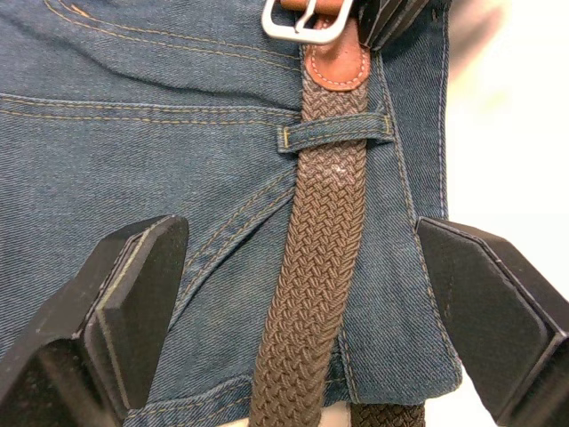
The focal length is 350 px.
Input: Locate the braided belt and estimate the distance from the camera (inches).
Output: (315,249), 5.5 inches
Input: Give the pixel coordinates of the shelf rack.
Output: no shelf rack visible
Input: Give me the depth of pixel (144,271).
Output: 2.7 inches
